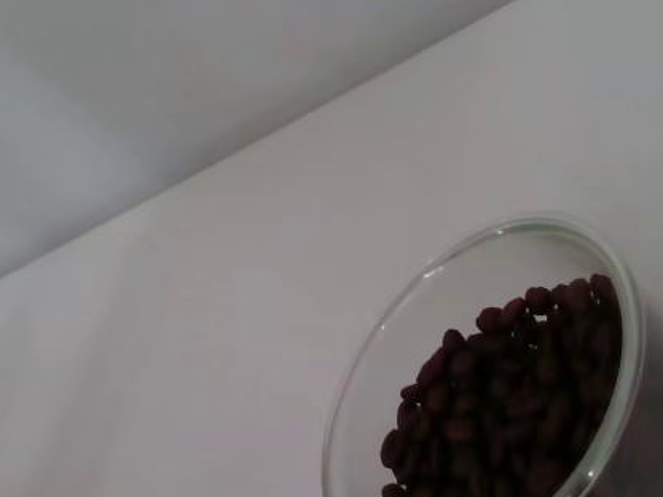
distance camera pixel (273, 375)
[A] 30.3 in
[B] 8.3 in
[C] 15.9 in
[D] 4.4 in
C
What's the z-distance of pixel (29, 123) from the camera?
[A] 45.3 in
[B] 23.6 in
B
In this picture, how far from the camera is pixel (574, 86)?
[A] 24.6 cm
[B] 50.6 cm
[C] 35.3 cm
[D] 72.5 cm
C
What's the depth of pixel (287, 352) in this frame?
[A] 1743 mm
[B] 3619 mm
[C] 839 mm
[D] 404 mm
D
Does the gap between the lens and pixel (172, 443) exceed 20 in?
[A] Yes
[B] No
B
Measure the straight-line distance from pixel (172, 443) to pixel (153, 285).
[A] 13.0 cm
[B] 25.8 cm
A
